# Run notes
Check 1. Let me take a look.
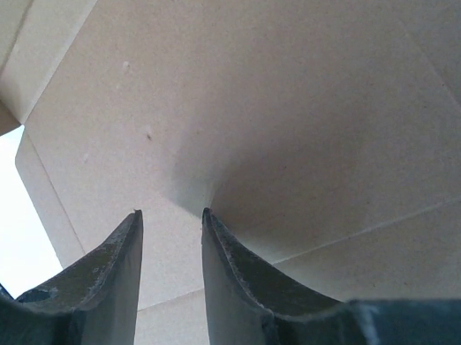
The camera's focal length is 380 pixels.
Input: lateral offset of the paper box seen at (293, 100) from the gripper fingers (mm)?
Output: Right by 38 millimeters.
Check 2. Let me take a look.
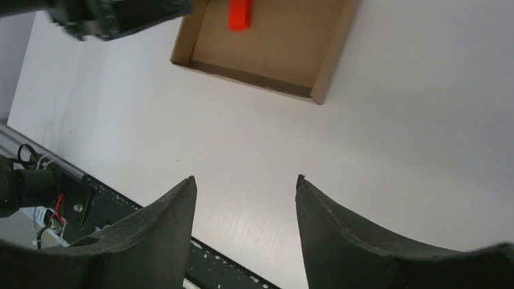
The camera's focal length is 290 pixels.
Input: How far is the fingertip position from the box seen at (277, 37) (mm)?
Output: 241 millimeters.
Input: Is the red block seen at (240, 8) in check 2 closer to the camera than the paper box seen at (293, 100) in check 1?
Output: Nope.
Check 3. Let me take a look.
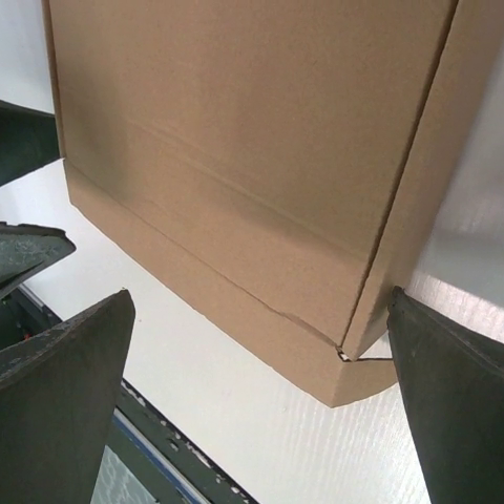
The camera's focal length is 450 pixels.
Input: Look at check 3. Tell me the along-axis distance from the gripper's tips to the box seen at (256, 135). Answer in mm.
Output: 38 millimeters.
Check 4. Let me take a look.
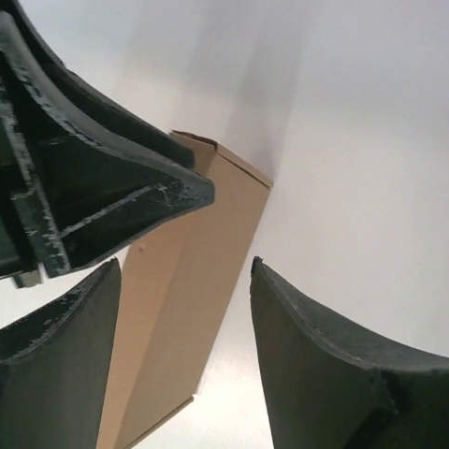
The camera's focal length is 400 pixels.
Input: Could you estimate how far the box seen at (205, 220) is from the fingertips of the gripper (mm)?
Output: 101 millimeters.
